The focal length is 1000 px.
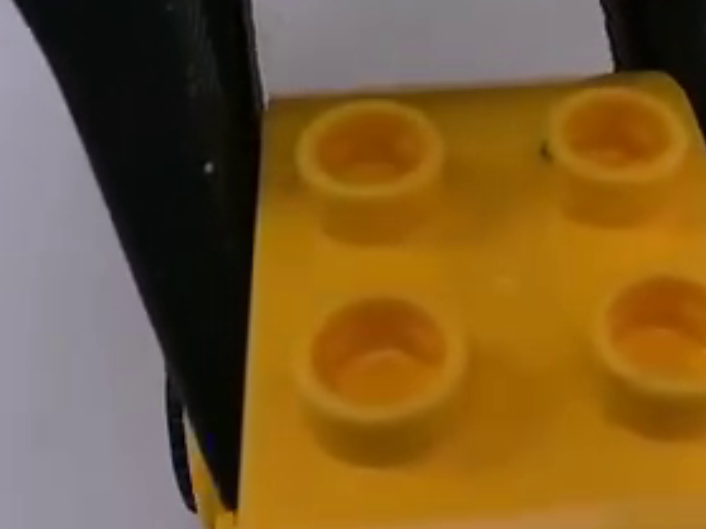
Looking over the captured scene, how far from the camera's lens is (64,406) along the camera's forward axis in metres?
0.13

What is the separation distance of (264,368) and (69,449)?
2.72 inches

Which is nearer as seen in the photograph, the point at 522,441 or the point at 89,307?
the point at 522,441

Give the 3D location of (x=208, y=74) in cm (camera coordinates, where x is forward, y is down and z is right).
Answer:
(7.2, -1.3, -1.0)

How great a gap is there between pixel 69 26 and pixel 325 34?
113 millimetres

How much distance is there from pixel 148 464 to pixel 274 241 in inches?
2.44

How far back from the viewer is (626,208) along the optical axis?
69 mm

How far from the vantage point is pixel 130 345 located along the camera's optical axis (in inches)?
5.40

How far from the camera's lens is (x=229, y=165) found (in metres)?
0.07

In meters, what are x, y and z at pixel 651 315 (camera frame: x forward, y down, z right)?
(0.064, 0.003, 0.020)

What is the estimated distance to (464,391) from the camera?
0.06 m

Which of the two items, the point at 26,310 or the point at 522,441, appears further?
the point at 26,310

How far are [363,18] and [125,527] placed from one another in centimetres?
10.1

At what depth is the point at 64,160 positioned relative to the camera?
0.531 ft

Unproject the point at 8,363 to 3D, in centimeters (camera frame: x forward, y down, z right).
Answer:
(13.7, 1.3, -4.4)

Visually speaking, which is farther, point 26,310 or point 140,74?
point 26,310

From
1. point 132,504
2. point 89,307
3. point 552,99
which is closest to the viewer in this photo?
point 552,99

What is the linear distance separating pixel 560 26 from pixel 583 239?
0.382 feet

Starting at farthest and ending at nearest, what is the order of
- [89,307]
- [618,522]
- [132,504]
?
[89,307]
[132,504]
[618,522]

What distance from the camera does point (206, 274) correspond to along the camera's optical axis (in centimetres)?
7.6

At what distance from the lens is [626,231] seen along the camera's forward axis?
6.9 centimetres

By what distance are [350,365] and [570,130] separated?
24mm

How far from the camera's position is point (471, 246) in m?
0.07
